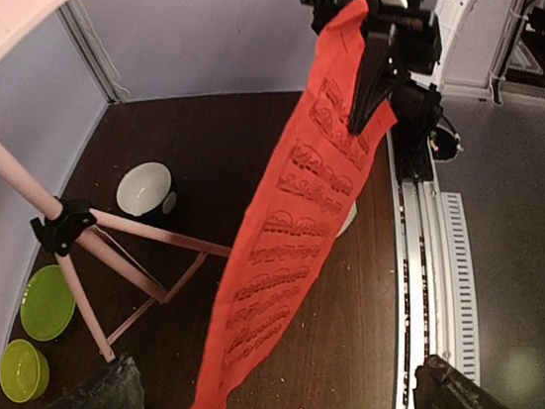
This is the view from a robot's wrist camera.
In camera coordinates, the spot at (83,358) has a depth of 46.4 cm.
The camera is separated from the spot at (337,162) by 25.8 cm.
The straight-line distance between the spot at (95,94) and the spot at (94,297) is 56.7 cm.
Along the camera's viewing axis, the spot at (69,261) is 27.6 cm out.
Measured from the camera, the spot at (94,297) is 52.3 cm away.
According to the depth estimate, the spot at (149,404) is 41.7 cm from the camera.
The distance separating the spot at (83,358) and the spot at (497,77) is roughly 103.3 cm.
